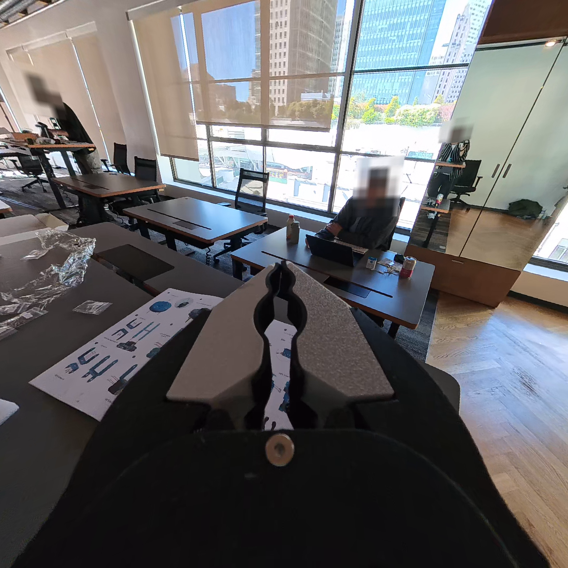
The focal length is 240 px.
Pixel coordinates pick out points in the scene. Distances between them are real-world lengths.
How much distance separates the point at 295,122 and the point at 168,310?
3636 mm

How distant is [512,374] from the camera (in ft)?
5.555

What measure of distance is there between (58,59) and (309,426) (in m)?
8.051

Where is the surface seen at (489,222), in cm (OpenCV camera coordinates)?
(181.6, -53.9, 210.3)

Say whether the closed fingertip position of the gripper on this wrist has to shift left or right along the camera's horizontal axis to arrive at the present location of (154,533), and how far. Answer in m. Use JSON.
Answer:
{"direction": "left", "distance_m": 0.020}

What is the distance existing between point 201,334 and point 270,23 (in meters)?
4.305

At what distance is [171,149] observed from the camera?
15.149 ft

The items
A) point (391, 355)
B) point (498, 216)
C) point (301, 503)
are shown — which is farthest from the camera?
point (498, 216)

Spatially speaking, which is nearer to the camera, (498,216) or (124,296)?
(124,296)

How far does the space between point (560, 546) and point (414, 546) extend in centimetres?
177.0

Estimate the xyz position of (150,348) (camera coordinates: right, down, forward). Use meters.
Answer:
(-0.232, 0.112, 0.415)

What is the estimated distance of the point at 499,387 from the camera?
160.2 centimetres

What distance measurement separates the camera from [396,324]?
1.526m

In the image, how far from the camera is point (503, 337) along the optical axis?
2.020 metres

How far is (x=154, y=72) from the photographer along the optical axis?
4.030 metres

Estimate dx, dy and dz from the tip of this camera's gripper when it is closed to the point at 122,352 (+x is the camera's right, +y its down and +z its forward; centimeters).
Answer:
(-27.8, 13.2, 25.9)

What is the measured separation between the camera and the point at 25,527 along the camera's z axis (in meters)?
0.234

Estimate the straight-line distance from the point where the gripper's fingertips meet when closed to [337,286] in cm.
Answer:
125.7

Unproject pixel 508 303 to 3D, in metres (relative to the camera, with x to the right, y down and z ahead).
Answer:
(2.295, 0.198, 2.441)

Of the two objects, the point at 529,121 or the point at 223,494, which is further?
the point at 529,121

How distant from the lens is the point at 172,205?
2525 mm

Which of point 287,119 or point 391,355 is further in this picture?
point 287,119

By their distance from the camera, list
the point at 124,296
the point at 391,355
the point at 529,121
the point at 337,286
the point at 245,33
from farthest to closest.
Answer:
the point at 245,33 > the point at 529,121 > the point at 337,286 > the point at 124,296 > the point at 391,355

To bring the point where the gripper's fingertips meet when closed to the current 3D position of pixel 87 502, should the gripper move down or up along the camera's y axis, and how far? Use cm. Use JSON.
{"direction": "down", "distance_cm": 5.5}

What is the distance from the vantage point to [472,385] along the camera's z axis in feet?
5.267

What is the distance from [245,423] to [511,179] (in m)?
2.665

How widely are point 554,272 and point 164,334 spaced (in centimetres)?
353.4
